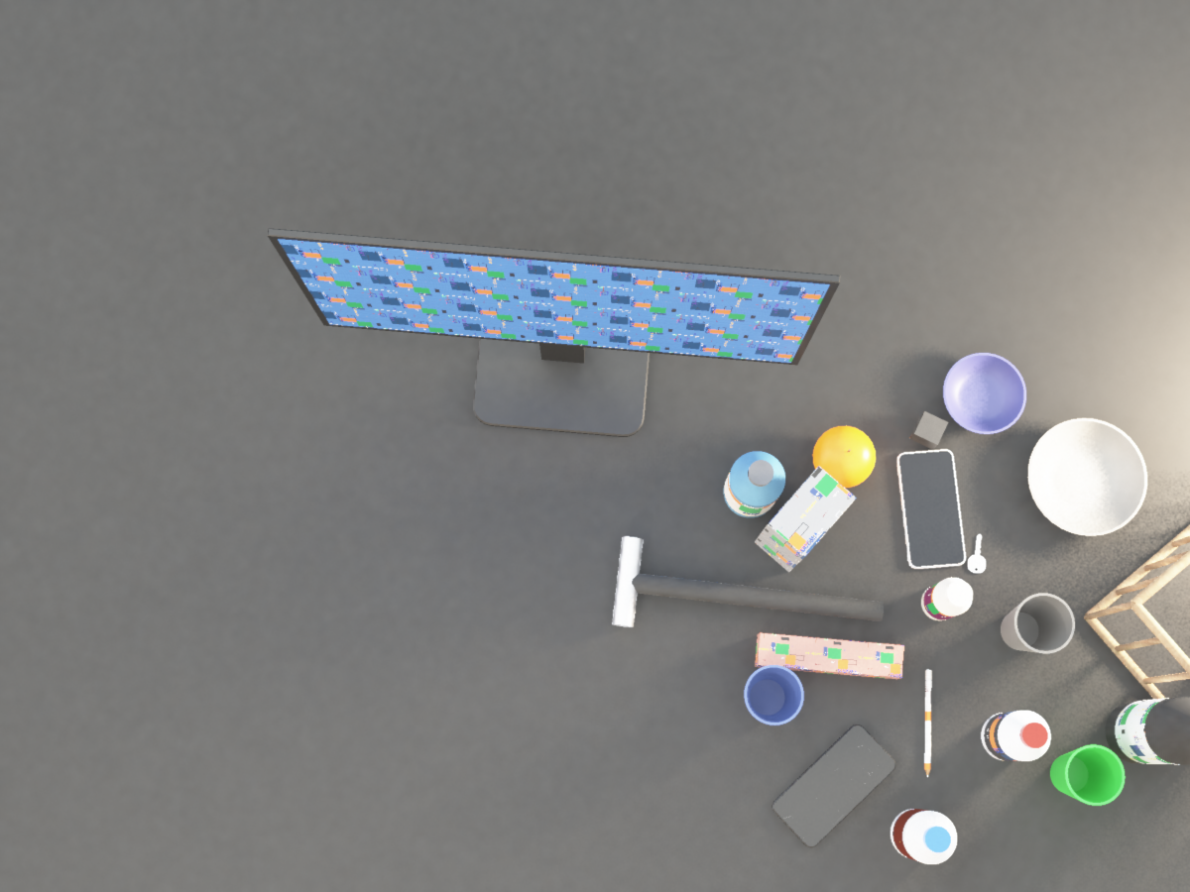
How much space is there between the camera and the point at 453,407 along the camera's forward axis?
213.8 cm

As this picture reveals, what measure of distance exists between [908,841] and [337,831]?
2.259 feet

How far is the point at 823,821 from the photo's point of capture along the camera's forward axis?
2035 mm

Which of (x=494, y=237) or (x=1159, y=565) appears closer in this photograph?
(x=1159, y=565)

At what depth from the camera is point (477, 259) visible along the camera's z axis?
1687 mm

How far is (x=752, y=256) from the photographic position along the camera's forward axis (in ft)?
7.14

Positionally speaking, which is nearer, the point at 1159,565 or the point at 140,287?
the point at 1159,565

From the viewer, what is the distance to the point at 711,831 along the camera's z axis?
6.696 ft

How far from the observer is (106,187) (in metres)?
2.19

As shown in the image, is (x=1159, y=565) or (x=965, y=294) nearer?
(x=1159, y=565)

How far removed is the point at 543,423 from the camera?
2124 millimetres

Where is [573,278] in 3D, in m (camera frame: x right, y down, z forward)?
(-0.022, -0.174, 1.724)

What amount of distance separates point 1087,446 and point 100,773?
1.30 meters

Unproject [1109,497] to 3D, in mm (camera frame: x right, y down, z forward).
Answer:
(652, 65, 2112)

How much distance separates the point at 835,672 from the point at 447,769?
19.38 inches

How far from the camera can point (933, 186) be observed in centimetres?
219.2

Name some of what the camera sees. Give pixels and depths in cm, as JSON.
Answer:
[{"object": "hammer", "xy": [723, 593], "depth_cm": 206.9}, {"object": "phone", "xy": [930, 508], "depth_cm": 210.6}]

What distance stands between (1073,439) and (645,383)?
549 mm
